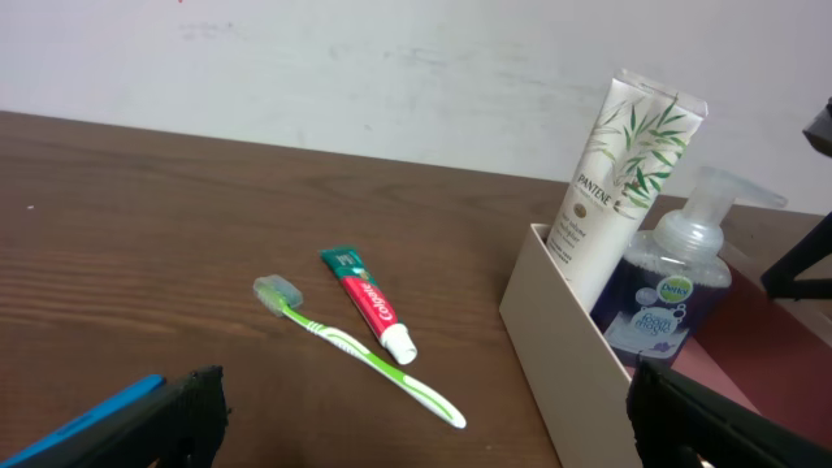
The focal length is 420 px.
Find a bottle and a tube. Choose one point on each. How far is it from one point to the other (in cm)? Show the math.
Bottle: pixel (668, 284), depth ≈ 30.3 cm
Tube: pixel (651, 116), depth ≈ 23.8 cm
Difference in the image plane ≈ 11.3 cm
Depth difference = 30.3 - 23.8 = 6.5 cm
Straight-line distance = √(difference in the image plane² + depth difference²) = √(11.3² + 6.5²) = 13.0 cm
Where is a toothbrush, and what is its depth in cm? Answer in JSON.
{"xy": [278, 294], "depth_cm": 32.6}
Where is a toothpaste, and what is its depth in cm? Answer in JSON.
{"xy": [342, 259], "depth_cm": 37.6}
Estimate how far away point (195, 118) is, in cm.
55.6
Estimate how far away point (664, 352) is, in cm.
34.1
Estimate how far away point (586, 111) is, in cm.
59.6
